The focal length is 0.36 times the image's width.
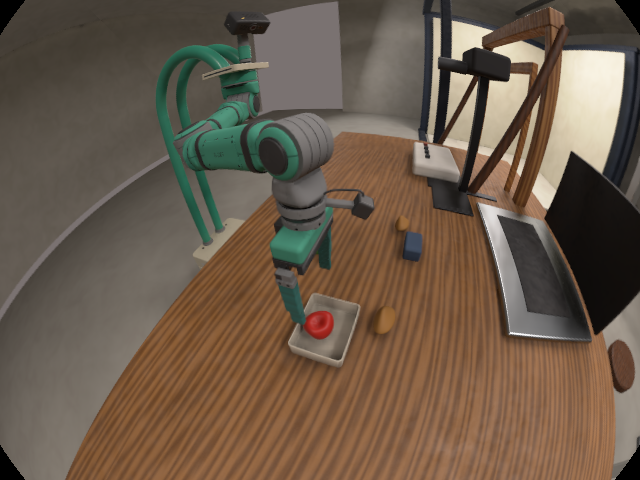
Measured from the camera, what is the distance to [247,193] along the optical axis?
2.792 meters

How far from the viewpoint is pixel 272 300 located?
0.633m

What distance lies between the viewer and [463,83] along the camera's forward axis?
3.523 metres

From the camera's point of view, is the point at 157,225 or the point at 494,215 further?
the point at 157,225

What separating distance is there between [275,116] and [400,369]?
8.371 meters

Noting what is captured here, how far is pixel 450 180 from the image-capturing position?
3.671 feet

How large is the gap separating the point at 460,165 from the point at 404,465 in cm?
165.9

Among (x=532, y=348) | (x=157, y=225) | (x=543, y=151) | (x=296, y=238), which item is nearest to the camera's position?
(x=296, y=238)

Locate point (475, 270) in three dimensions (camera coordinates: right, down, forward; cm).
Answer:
(53.4, 10.5, 65.6)

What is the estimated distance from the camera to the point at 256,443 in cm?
33.7

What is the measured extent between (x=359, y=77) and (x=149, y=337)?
8236 mm

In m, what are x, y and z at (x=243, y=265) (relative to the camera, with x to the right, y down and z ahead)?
(-0.259, 0.086, 0.744)

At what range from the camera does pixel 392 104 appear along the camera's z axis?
6.432 m

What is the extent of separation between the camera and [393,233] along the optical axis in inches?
32.55

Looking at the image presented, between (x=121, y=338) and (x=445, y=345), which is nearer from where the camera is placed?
(x=445, y=345)

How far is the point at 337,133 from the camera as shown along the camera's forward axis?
4.738 m

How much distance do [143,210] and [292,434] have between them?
12.152ft

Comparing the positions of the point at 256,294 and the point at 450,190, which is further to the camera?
the point at 450,190

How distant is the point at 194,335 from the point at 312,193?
54.3 cm

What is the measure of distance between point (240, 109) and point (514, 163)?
1.444m

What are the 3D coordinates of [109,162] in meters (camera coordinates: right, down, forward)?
(-4.959, -1.826, 3.551)

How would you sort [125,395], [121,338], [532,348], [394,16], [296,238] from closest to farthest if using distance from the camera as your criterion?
[296,238]
[125,395]
[532,348]
[121,338]
[394,16]

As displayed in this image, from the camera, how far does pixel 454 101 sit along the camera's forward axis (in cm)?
388.9
